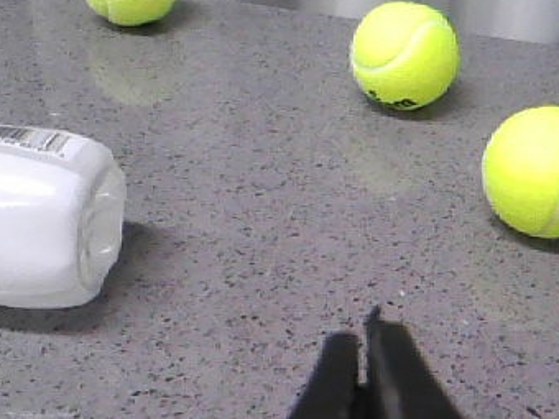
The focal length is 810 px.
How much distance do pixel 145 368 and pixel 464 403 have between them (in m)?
0.128

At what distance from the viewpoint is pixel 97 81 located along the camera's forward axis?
0.520 meters

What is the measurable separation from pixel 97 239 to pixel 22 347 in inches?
2.05

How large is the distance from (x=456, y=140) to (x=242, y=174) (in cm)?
13.4

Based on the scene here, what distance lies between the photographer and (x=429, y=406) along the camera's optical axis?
9.0 centimetres

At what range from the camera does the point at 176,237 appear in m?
0.399

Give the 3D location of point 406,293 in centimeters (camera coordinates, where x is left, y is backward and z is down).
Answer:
(-5.9, -37.2, 3.9)

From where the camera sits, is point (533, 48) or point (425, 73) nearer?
point (425, 73)

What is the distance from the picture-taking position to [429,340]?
1.145 feet

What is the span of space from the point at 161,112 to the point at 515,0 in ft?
0.951

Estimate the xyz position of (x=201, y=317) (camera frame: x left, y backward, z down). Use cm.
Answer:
(3.3, -35.6, 4.6)

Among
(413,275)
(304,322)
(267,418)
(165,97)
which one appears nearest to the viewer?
(267,418)

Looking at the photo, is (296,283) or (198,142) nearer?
(296,283)

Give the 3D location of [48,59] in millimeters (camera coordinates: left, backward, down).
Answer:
(149, -539, -97)

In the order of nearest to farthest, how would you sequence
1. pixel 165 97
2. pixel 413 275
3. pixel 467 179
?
pixel 413 275 → pixel 467 179 → pixel 165 97

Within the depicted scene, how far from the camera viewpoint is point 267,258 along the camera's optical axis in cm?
38.8

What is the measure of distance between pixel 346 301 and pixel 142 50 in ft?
0.886

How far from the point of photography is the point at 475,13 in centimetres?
62.6

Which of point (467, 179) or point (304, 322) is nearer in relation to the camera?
point (304, 322)

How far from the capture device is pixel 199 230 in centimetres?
40.3

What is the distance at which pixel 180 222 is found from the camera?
40.9cm

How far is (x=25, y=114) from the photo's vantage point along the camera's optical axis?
1.588ft

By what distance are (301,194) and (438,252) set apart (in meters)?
0.081
